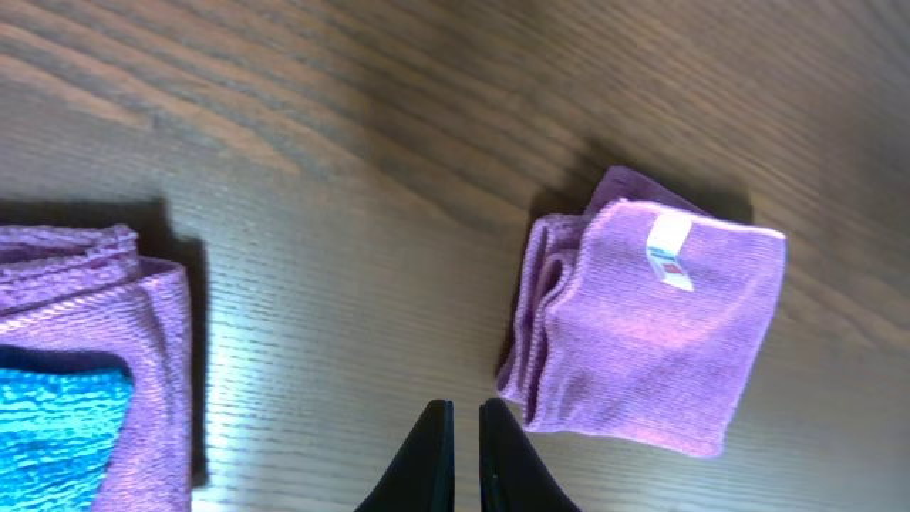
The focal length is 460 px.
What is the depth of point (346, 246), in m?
0.216
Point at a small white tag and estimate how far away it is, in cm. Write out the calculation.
Pixel: (671, 228)
Endpoints: (667, 215), (670, 284)
Size in the image = sqrt((670 - 667)^2 + (284 - 215)^2) = 69 px
Actual size: about 3.5 cm
Depth = focal length * actual size / size in the image = 460 * 3.5 / 69 = 23.3 cm
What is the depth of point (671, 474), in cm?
31.6
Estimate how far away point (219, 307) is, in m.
0.203
